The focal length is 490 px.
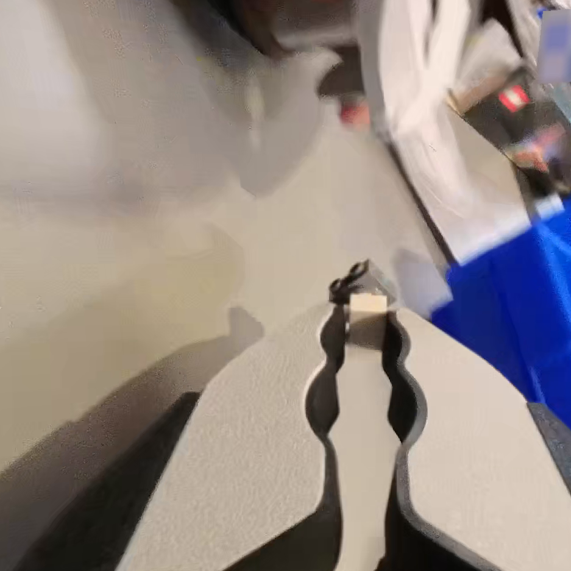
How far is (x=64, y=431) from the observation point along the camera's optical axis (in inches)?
4.94

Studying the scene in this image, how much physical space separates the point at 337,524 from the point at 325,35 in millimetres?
172

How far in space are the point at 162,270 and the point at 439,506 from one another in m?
0.12

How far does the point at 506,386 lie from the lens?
3.59 inches

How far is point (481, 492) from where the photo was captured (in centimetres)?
6.9

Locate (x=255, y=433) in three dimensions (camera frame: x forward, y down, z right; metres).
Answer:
(0.086, 0.026, -0.005)

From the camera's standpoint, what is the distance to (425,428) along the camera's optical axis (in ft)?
0.27

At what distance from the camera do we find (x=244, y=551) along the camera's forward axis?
6.4 cm

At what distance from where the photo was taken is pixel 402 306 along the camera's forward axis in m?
0.26

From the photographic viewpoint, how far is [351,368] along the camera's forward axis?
0.679 feet

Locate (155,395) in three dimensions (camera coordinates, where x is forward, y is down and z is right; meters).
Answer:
(0.145, 0.032, -0.036)

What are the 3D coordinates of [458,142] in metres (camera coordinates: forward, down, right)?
(0.451, -0.130, 0.161)

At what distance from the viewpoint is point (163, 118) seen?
202 mm

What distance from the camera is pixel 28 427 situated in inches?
4.79

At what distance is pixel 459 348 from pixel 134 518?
7.2 cm
